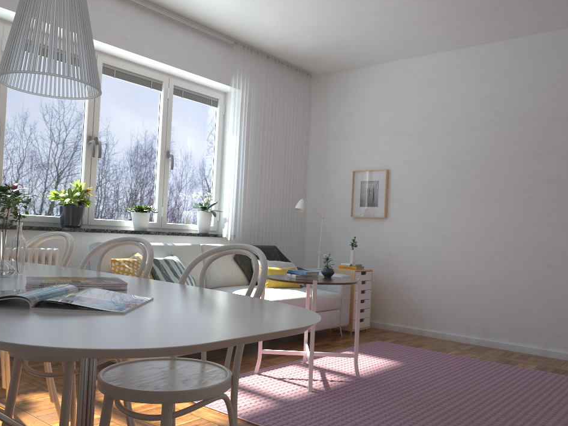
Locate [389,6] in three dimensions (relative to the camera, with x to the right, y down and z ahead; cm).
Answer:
(88, -172, 448)

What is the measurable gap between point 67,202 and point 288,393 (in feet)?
7.36

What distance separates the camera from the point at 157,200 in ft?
16.6

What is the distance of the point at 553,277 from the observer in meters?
4.65

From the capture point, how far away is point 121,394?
1448mm

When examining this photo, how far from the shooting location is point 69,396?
183cm

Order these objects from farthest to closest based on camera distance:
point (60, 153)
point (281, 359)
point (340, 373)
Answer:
point (60, 153), point (281, 359), point (340, 373)

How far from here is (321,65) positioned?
6.07 m

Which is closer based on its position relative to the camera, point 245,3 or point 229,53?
point 245,3

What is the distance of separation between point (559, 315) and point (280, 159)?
317 centimetres

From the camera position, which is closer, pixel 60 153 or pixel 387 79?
pixel 60 153

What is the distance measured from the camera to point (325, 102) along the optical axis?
637cm

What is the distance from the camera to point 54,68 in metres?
1.50

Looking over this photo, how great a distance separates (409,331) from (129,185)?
3.15 m

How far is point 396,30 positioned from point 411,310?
9.08 feet

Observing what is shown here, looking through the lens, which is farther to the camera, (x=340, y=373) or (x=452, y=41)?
(x=452, y=41)

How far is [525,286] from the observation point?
4.79 metres

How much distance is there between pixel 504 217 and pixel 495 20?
175cm

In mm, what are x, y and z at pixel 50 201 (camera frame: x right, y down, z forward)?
(-1876, -95, 4291)

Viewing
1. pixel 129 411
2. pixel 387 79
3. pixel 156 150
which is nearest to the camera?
pixel 129 411

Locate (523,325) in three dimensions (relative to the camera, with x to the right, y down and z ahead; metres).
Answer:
(2.17, 1.02, 4.78)

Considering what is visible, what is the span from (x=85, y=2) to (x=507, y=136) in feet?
14.1

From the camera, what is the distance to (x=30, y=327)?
3.10 feet
